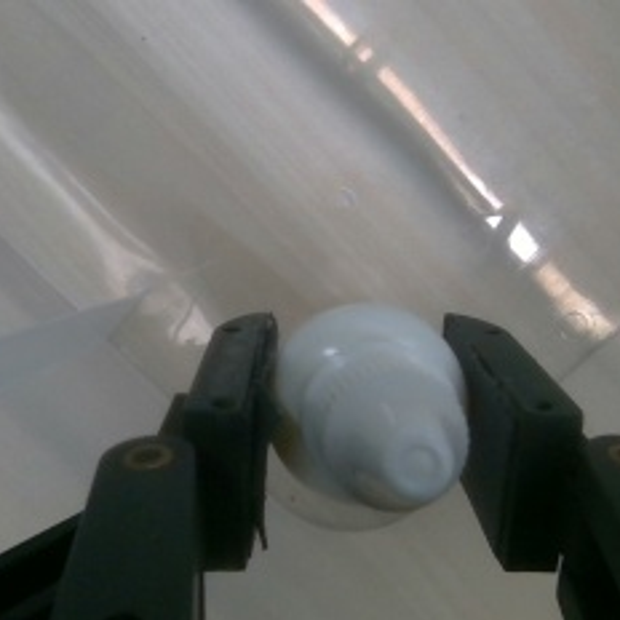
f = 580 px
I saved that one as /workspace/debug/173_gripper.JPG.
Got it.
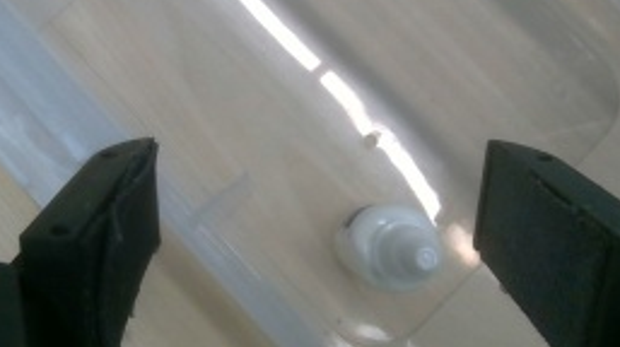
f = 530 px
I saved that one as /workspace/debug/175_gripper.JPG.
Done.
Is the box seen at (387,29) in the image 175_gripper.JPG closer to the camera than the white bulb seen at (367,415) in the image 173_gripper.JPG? Nope
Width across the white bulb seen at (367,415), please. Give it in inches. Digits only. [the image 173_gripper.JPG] 1.1
